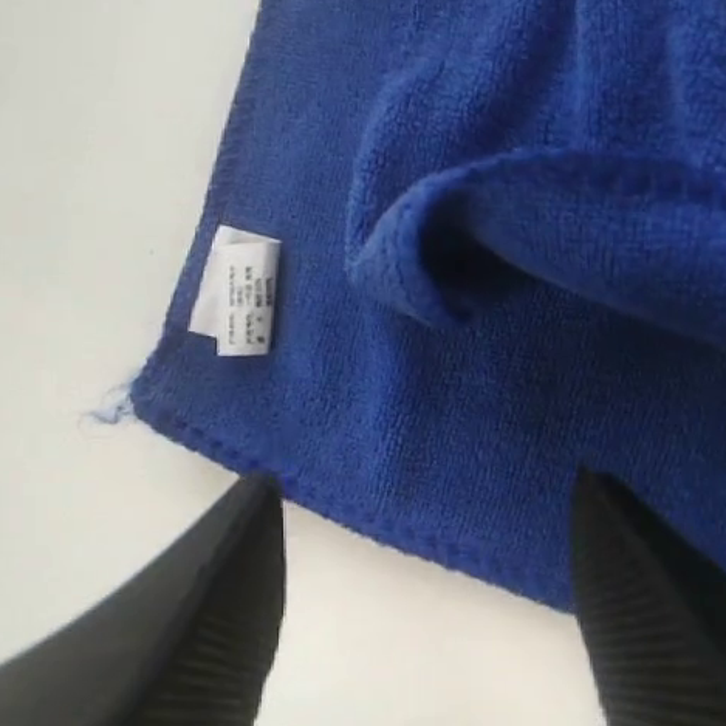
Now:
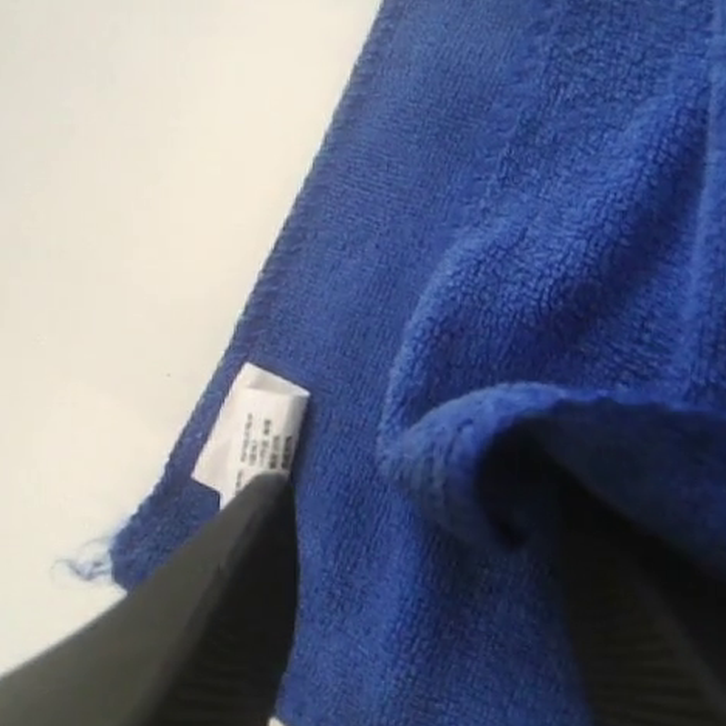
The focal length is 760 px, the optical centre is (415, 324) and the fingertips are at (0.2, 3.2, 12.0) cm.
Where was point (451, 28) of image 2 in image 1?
out of view
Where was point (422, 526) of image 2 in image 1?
[392, 330]
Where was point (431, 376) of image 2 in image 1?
[380, 199]
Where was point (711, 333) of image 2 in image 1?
[595, 112]
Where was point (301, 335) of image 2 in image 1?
[264, 193]
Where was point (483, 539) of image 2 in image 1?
[435, 303]
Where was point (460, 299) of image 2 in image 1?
[396, 130]
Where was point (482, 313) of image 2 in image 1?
[416, 138]
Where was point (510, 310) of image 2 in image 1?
[438, 131]
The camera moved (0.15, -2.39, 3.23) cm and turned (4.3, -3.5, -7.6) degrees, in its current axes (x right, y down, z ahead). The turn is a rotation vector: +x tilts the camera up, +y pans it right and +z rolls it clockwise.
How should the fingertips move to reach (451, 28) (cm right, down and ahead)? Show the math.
Same point in image 1: out of view, so can't triangulate
Estimated depth ≈ 14.8 cm
Right of the camera = (x − centre x) × depth ÷ focal length = (451 − 415) × 14.8 ÷ 760 = 0.7 cm
Down from the camera = (y − centre y) × depth ÷ focal length = (28 − 324) × 14.8 ÷ 760 = -5.8 cm
Offset = (right, down, depth) − fingertips = (0.7, -5.8, 14.8) − (0.2, 3.2, 12.0) = (0.5, -9.0, 2.8) cm
Between the fingers? no
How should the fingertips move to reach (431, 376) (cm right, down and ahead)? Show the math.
Same point in image 1: (380, 199)
Lens distortion: small
Corrected for the turn = (380, 199) rotated by (-4.3, 3.5, 7.6) degrees = (439, 256)
Parallax in y = 256 − 376 = -120 px
Pixels from centre = 256 − 324 = -68 px
Depth = (focal length × move down − pixels from centre × move ahead) ÷ parallax = (760 × (-2.39) − (-68) × 3.23) ÷ (-120) = (-1816.4 − (-219.64)) ÷ (-120) = -1596.76 ÷ (-120) = 13.3 cm
Right of the camera = (x − centre x) × depth ÷ focal length = (431 − 415) × 13.3 ÷ 760 = 0.3 cm
Down from the camera = (y − centre y) × depth ÷ focal length = (376 − 324) × 13.3 ÷ 760 = 0.9 cm
Offset = (right, down, depth) − fingertips = (0.3, 0.9, 13.3) − (0.2, 3.2, 12.0) = (0.1, -2.3, 1.3) cm
Between the fingers? no
